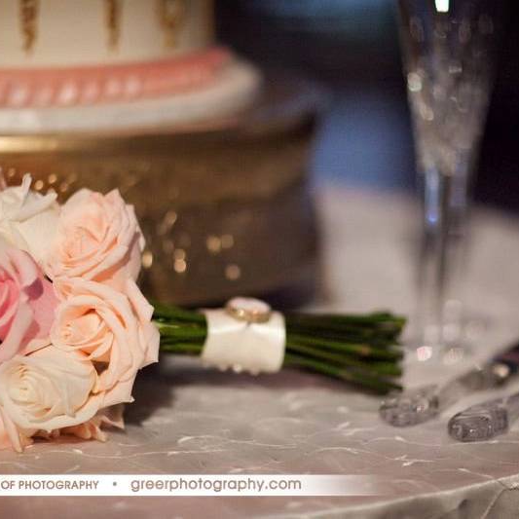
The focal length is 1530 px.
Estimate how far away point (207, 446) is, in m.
1.019
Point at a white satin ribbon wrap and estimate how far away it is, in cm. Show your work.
Location: (243, 343)
Opposite edges: (205, 339), (284, 347)
Apparent size = √((284 - 205)² + (347 - 339)²) = 79 px
Actual size ≈ 5.6 cm
Distance = focal length · actual size / apparent size = 1530 · 5.6 / 79 = 108.5 cm
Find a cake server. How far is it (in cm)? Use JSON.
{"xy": [494, 371], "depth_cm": 113.8}
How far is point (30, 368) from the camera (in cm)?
96.2
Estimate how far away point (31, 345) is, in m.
0.976
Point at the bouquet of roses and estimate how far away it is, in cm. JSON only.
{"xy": [68, 317], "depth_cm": 98.1}
